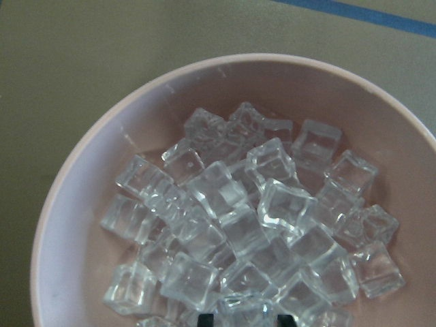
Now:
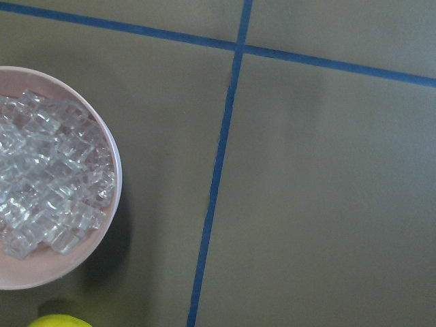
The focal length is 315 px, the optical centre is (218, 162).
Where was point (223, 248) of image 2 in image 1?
out of view
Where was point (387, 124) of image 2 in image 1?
out of view
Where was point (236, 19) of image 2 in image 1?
out of view
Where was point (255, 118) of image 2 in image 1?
out of view
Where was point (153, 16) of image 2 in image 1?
out of view
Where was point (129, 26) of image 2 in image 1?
[369, 11]
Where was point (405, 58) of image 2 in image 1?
out of view
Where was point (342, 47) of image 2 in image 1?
out of view
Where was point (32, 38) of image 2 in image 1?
[217, 22]
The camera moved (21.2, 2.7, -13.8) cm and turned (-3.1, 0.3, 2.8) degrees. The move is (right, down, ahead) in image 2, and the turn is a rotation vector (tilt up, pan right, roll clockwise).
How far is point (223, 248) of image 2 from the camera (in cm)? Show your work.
In image 1: out of view, so can't triangulate
Depth by eye ≈ 38.4 cm
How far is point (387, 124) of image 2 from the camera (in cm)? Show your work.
In image 1: out of view, so can't triangulate
Depth by eye ≈ 38.0 cm
